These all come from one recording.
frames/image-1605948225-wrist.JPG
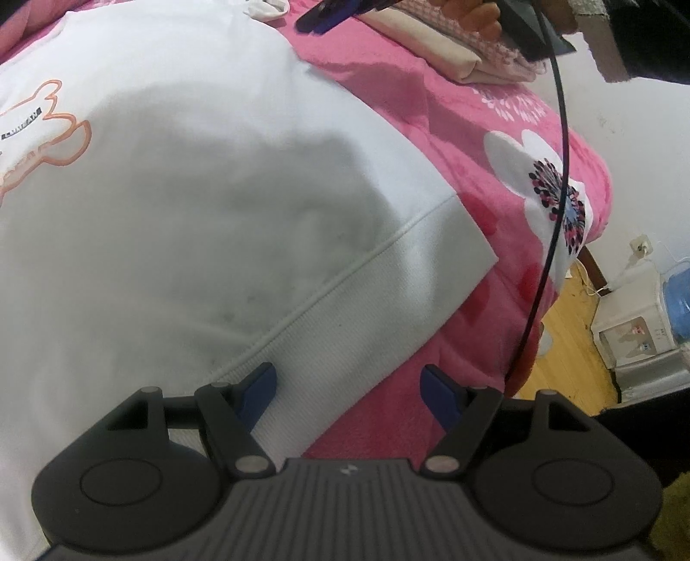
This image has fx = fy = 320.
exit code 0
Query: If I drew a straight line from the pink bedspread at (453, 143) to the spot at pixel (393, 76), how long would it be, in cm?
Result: Roughly 10.6 cm.
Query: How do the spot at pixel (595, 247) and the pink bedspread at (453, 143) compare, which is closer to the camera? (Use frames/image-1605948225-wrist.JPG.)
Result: Pretty sure it's the pink bedspread at (453, 143).
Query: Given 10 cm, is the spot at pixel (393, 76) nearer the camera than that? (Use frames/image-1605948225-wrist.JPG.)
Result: nope
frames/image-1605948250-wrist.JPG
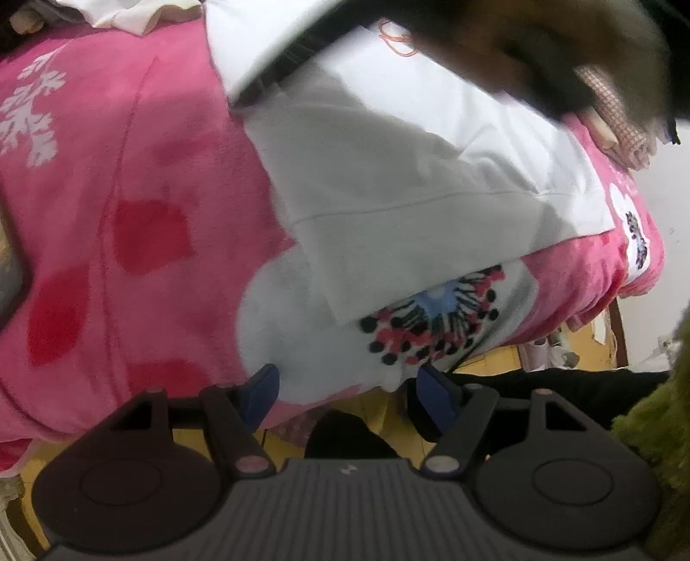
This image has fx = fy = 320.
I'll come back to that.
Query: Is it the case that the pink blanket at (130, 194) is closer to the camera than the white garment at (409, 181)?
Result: yep
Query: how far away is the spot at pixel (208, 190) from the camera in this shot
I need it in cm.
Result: About 17.6 cm from the camera.
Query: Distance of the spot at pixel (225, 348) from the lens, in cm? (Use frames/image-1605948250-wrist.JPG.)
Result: Approximately 17.6 cm.
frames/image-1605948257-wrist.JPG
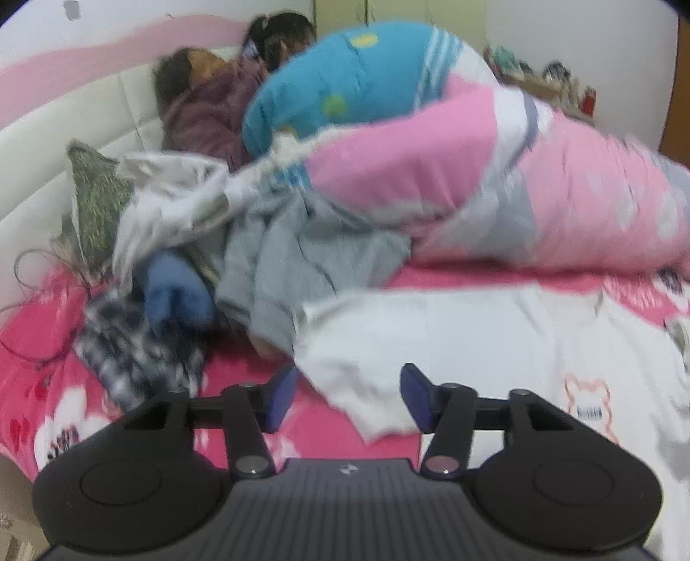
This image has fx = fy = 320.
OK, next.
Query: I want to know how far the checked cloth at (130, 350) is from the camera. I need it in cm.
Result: Roughly 35.8 cm.
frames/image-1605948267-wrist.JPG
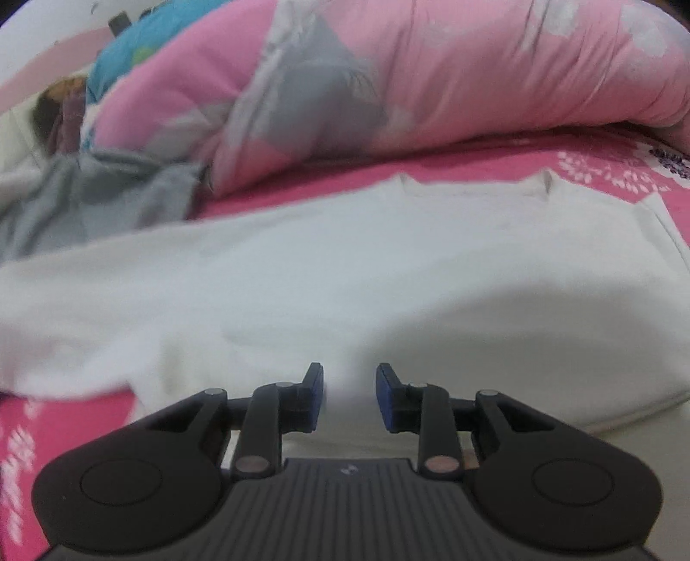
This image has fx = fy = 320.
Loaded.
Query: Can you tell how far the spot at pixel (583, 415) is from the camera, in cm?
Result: About 14.5 cm from the camera.
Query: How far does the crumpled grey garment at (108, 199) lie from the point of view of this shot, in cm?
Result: The camera is 32.1 cm from the crumpled grey garment at (108, 199).
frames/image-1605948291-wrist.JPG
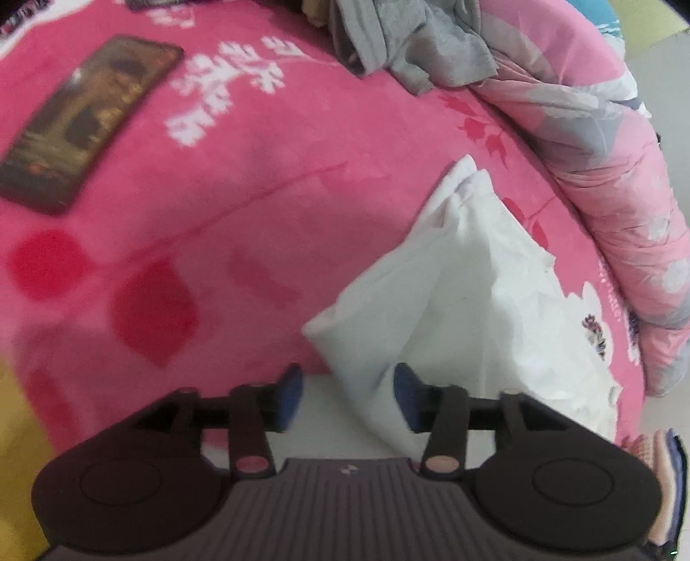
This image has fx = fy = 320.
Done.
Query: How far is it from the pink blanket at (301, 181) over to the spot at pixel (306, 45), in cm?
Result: approx 18.5 cm
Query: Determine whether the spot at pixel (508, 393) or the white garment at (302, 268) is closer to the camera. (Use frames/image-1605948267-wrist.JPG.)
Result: Pretty sure it's the spot at pixel (508, 393).
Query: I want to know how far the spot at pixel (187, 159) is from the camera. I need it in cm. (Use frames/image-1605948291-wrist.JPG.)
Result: Close to 16.7 cm.
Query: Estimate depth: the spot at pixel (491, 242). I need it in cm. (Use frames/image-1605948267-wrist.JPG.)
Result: Roughly 24.2 cm from the viewpoint.
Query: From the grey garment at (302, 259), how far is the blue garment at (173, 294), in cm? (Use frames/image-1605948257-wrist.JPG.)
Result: roughly 17.8 cm
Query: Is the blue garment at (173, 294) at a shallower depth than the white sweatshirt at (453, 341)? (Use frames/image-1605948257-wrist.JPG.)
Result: yep
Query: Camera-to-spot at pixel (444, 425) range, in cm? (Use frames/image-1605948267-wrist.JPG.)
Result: The camera is 8.0 cm from the spot at pixel (444, 425).
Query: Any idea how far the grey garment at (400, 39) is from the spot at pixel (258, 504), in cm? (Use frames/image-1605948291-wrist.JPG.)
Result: Around 41.2 cm.
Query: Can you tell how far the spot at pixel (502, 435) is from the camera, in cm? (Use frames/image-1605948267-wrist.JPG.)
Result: Estimated at 7.0 cm.
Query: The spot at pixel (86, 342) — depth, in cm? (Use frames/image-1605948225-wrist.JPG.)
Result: It's roughly 13.1 cm from the lens.
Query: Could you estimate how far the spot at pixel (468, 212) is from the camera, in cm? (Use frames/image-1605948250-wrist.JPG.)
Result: It's about 24.2 cm away.
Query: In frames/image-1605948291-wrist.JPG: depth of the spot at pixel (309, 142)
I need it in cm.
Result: 21.9 cm.
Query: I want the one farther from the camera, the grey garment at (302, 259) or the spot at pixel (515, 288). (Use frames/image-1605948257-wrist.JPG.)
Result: Farther: the spot at pixel (515, 288)
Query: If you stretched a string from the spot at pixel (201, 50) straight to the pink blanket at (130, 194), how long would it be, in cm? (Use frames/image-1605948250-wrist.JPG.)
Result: It's about 16.1 cm.
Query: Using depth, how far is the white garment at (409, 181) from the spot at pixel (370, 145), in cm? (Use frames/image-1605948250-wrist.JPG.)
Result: Roughly 4.0 cm in a straight line.
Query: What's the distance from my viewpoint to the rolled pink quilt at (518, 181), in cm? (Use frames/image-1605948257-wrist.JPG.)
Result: The camera is 46.4 cm from the rolled pink quilt at (518, 181).
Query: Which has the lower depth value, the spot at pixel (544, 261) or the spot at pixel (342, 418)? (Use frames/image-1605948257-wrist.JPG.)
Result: The spot at pixel (342, 418), I think.
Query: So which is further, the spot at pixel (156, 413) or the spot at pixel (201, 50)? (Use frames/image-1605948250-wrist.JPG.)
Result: Probably the spot at pixel (201, 50).
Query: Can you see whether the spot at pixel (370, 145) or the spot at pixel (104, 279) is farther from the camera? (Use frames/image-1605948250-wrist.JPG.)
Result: The more distant is the spot at pixel (370, 145).
